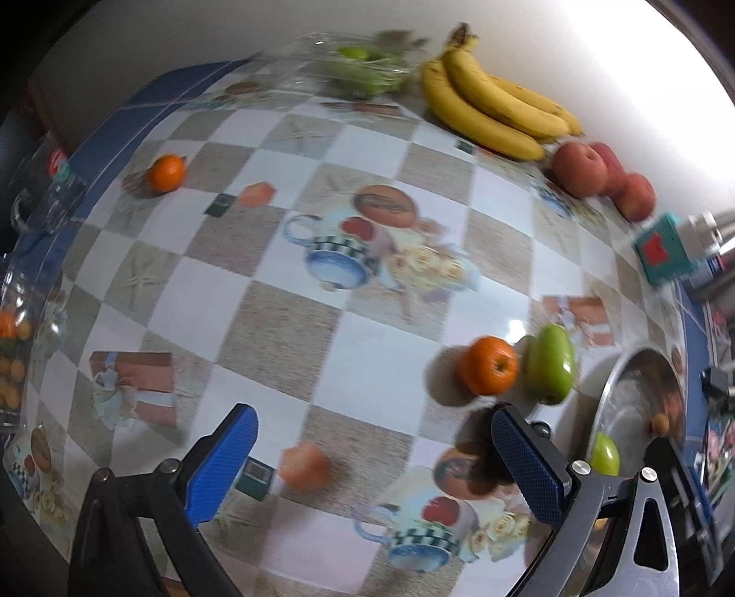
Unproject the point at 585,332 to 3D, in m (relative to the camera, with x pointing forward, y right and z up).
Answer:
(0.200, 0.192, -0.008)

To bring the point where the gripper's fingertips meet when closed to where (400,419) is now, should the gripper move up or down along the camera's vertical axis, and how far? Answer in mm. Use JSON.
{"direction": "down", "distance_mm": 23}

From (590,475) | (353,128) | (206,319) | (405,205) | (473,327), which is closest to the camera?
(590,475)

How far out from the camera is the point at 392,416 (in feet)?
0.54

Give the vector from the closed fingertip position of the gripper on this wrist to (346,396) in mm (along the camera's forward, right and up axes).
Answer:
(33, -15, -8)

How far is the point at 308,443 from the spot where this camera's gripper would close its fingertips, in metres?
0.06

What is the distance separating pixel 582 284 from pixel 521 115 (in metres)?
0.19

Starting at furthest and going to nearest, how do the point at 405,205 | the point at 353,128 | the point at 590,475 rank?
the point at 353,128 → the point at 405,205 → the point at 590,475

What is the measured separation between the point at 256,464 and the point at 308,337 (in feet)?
0.28

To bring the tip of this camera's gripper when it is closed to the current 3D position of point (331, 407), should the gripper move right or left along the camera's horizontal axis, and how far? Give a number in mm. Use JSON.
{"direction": "left", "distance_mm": 23}

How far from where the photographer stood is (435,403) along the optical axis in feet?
0.55

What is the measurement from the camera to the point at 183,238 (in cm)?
18.0

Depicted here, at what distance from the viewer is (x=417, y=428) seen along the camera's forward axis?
16.3cm

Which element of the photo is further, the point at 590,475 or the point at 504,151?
the point at 504,151

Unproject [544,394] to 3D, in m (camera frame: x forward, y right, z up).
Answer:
(0.155, 0.112, -0.046)

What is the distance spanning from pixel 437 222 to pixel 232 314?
0.542 feet

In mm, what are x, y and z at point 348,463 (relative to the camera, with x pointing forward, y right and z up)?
(151, -14, -82)

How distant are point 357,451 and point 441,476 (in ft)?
0.18

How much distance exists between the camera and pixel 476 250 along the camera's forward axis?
20.5 cm

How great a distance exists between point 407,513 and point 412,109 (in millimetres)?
390

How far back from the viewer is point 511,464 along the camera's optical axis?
8.7cm

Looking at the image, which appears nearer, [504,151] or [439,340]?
[439,340]

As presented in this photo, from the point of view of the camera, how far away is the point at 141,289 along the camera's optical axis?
0.537 ft

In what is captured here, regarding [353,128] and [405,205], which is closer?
[405,205]

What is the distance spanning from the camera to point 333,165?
21.4cm

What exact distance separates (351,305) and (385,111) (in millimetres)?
237

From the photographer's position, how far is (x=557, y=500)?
0.06 m
